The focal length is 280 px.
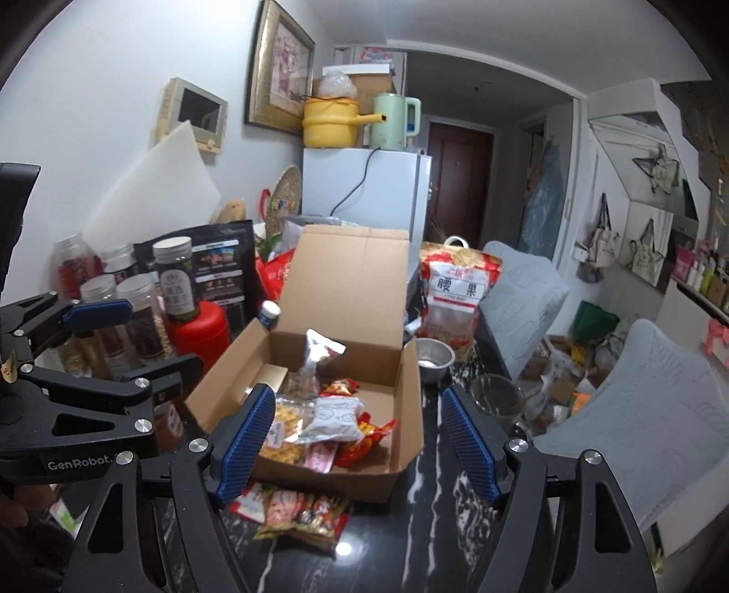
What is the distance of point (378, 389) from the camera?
1.611 feet

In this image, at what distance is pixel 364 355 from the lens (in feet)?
1.56

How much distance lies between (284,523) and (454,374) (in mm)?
435

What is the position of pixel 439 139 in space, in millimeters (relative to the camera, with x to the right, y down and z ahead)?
(1100, -2334, 3186)

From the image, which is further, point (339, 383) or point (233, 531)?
point (339, 383)

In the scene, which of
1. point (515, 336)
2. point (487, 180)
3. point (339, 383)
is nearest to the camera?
point (339, 383)

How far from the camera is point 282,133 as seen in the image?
36.56 inches

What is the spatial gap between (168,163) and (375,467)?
67.0cm

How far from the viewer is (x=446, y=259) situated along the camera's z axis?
1.782 feet

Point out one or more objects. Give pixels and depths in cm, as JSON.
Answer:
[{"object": "metal bowl", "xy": [433, 358], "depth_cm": 55.8}, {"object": "cashew bag", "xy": [458, 291], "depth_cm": 53.1}, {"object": "white packet", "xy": [335, 418], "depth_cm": 35.0}, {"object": "open cardboard box", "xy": [406, 411], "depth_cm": 33.2}]

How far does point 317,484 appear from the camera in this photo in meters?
0.28

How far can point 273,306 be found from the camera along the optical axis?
18.87 inches

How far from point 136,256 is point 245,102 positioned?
0.61m

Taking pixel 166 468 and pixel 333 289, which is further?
pixel 333 289

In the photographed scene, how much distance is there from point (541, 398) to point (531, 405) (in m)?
0.09

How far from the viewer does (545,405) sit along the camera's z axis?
1.30 metres

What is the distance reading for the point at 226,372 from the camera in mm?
355

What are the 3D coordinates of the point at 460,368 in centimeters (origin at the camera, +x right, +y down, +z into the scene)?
(21.8, 12.2, 56.5)
